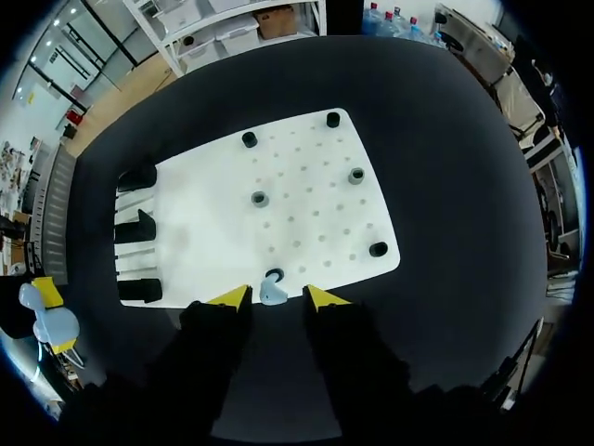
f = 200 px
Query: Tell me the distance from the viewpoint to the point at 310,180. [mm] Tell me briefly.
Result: The point at 310,180 lies at roughly 160mm from the camera.
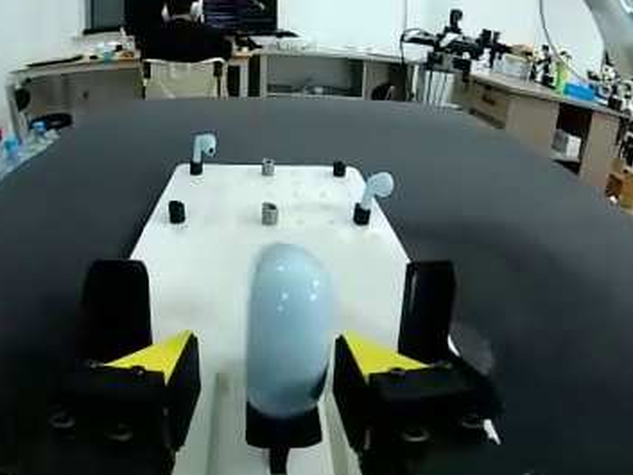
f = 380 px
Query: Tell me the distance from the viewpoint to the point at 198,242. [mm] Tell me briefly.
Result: The point at 198,242 lies at roughly 214mm from the camera.
